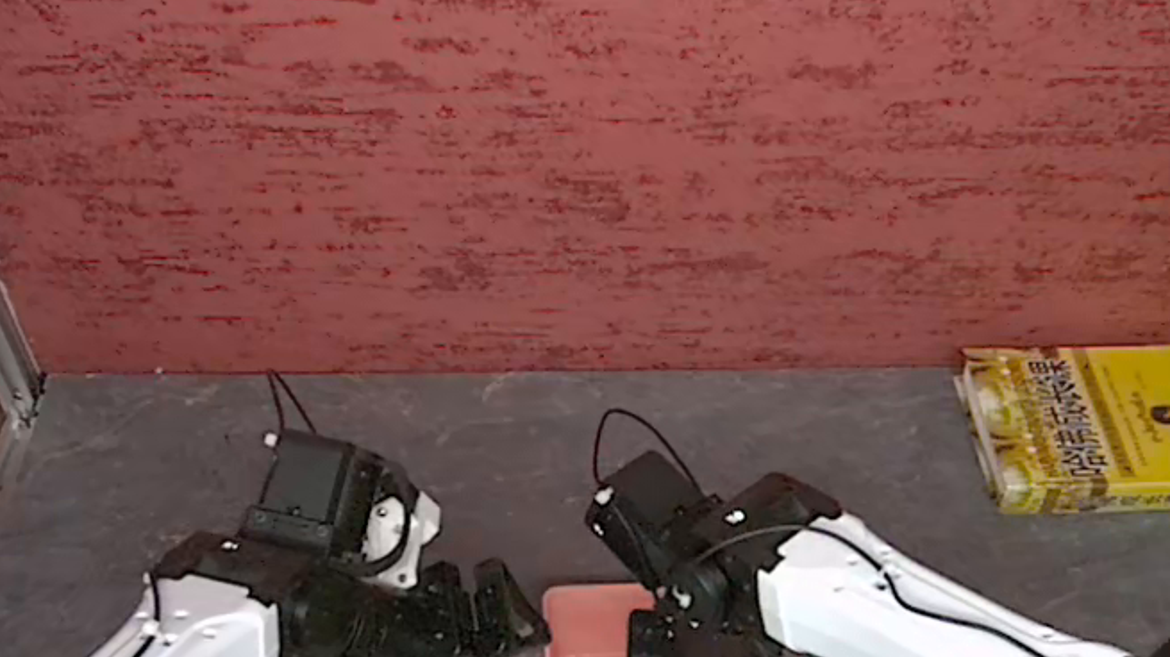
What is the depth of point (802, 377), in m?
1.25
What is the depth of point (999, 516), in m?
1.14
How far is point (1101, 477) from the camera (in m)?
1.12
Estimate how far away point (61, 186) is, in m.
1.10
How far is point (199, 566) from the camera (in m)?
0.65
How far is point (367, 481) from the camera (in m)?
0.76
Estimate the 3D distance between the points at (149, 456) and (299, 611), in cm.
58.8
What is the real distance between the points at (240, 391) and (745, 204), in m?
0.51
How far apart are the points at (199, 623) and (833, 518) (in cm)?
32.0
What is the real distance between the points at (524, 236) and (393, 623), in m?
0.48
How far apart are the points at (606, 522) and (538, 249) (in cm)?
44.5
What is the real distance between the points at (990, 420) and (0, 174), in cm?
88.5
